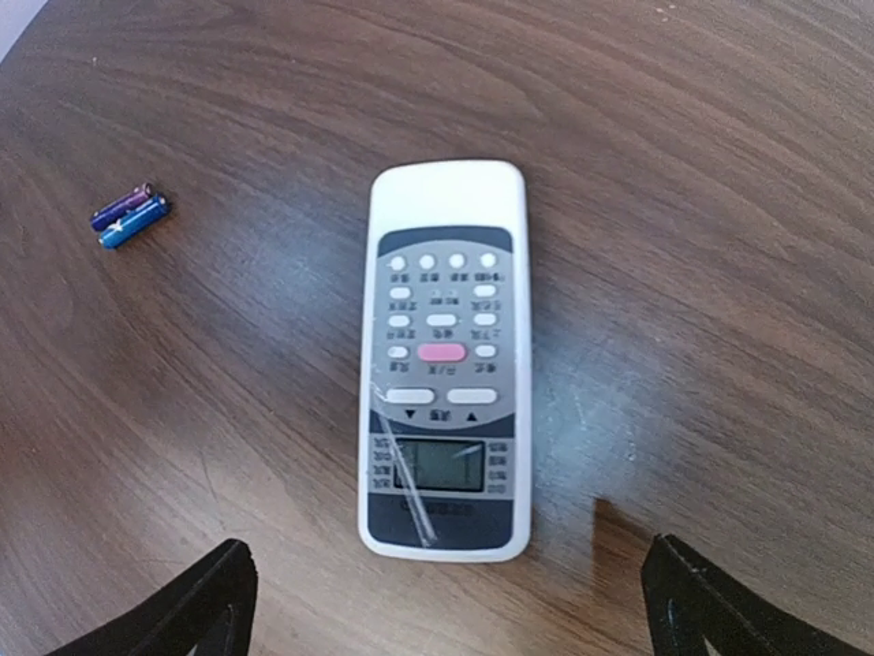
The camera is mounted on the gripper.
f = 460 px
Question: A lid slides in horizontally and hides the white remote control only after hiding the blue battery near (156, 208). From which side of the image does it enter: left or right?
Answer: left

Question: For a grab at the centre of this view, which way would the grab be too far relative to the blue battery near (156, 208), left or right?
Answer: right

